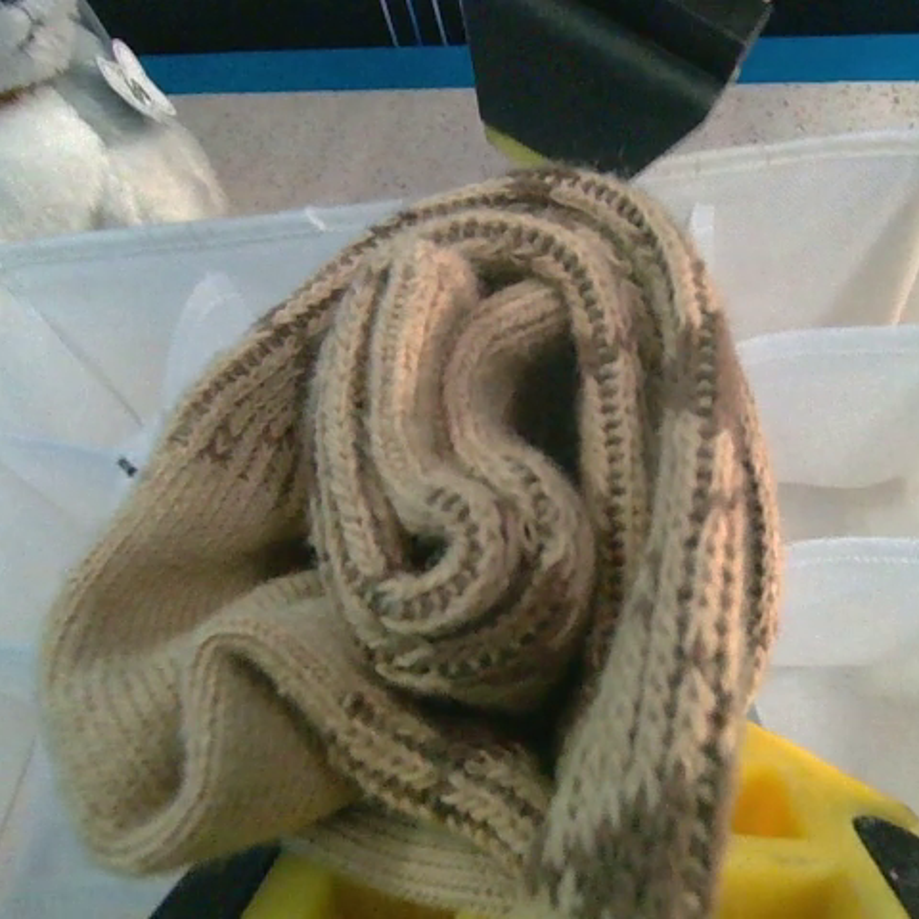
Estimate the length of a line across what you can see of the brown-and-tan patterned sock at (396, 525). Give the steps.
Physical span ≈ 5.7 cm
Endpoints: (131, 495), (776, 569)
Span in pixels = √((776 − 131)² + (569 − 495)²) = 649 px
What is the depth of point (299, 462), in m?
0.071
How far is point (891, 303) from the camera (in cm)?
25.6
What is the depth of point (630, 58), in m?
0.146
